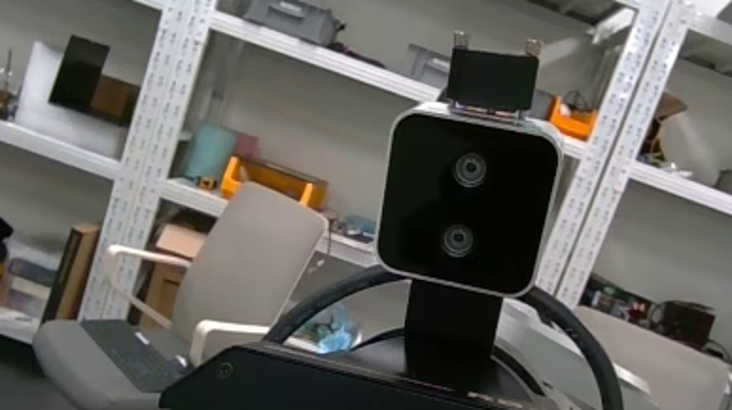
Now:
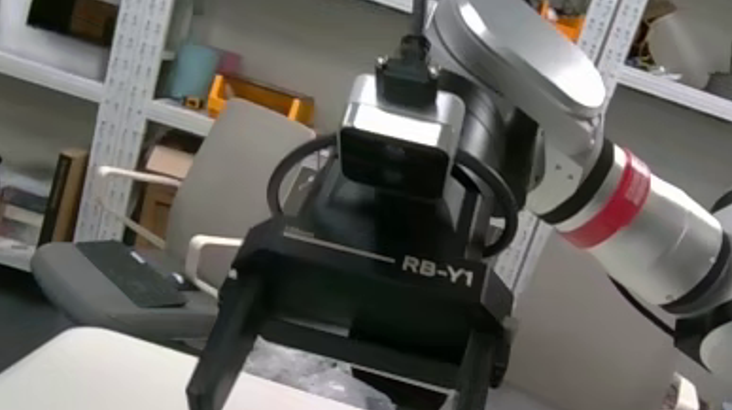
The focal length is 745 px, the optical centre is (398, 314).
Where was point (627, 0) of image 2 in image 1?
[639, 99]
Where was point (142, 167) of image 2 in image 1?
[152, 244]
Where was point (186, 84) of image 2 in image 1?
[201, 164]
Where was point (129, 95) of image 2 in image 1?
[144, 174]
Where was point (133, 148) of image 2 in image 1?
[144, 225]
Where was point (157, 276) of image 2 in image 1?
[161, 359]
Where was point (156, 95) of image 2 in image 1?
[170, 174]
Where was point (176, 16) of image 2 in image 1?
[195, 99]
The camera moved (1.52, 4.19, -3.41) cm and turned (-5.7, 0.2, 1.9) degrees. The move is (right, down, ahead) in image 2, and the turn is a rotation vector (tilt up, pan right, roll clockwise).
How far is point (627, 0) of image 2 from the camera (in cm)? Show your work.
In image 1: (639, 99)
Lens distortion: small
With the camera's turn undone = (639, 99) rotated by (5.7, -0.2, -1.9) degrees = (636, 8)
Disparity in x = 636 − 627 = 9 px, too small to triangulate
Depth ≈ 229.0 cm
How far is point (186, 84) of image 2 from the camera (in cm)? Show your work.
In image 1: (201, 164)
Lens distortion: small
With the camera's turn undone = (201, 164) rotated by (5.7, -0.2, -1.9) degrees = (187, 92)
Disparity in y = 92 − 84 = 8 px, too small to triangulate
Depth ≈ 250.8 cm
